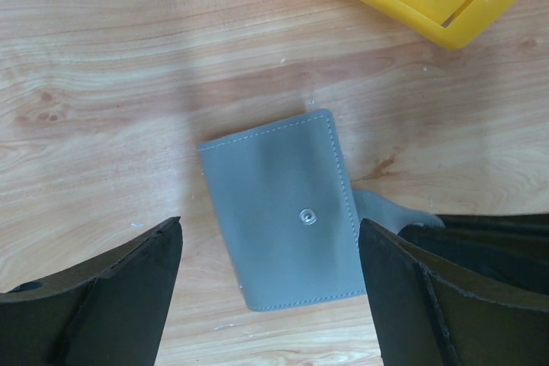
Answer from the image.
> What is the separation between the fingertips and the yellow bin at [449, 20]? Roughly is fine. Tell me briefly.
13 cm.
